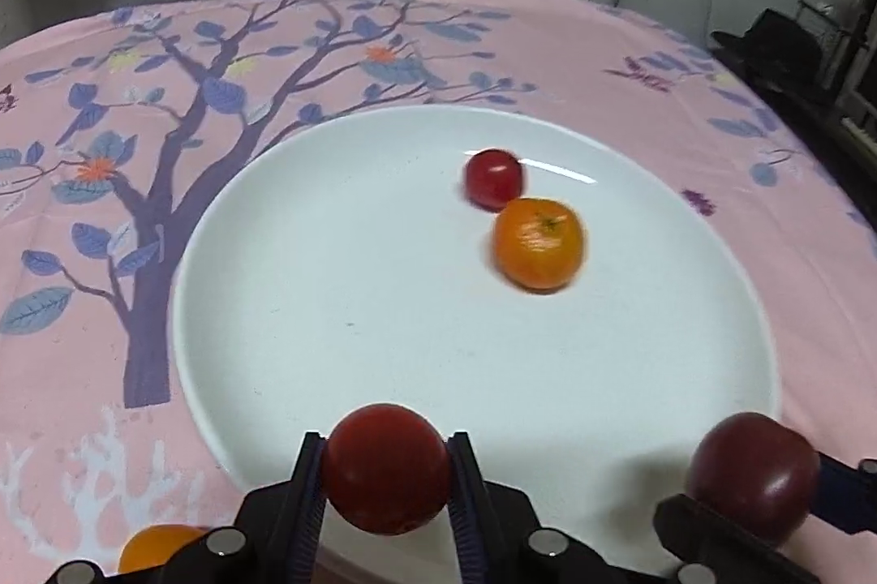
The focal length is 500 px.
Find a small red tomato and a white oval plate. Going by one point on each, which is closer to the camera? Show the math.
Small red tomato: pixel (383, 457), depth: about 10.5 cm
White oval plate: pixel (338, 281), depth: about 21.9 cm
Compare the depths: 10.5 < 21.9
Closer to the camera: small red tomato
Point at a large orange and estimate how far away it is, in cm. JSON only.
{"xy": [536, 233], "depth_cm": 20.3}
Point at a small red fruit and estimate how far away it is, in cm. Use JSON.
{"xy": [753, 467], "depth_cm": 9.8}
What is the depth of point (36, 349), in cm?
19.3
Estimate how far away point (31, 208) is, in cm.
24.6
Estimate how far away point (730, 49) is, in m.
0.812
